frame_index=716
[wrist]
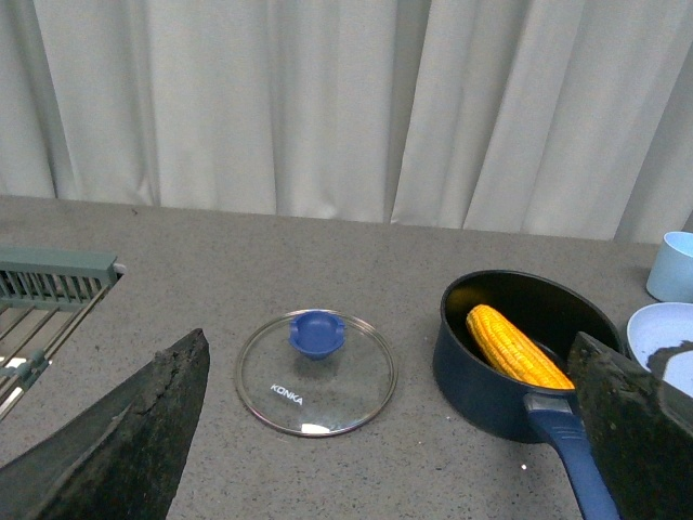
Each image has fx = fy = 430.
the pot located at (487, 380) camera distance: 37 centimeters
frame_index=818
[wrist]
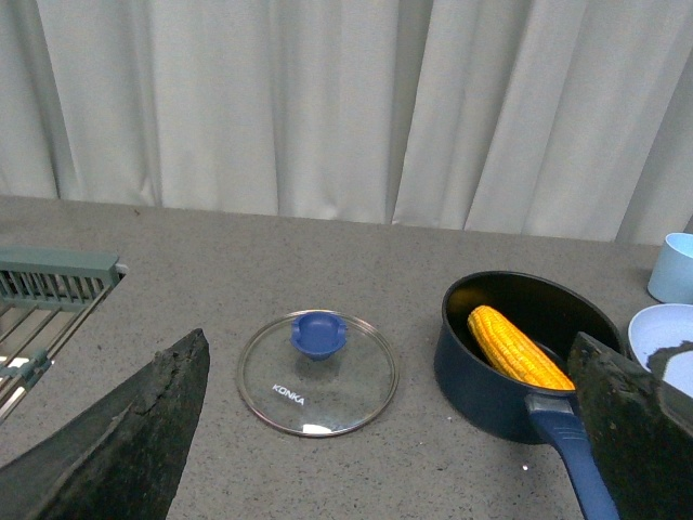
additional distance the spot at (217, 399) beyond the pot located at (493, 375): 6 centimeters
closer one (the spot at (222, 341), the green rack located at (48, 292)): the spot at (222, 341)
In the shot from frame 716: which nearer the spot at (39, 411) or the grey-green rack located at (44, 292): the spot at (39, 411)
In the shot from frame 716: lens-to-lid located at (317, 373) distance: 46 centimeters
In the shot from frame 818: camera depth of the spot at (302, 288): 58 centimeters
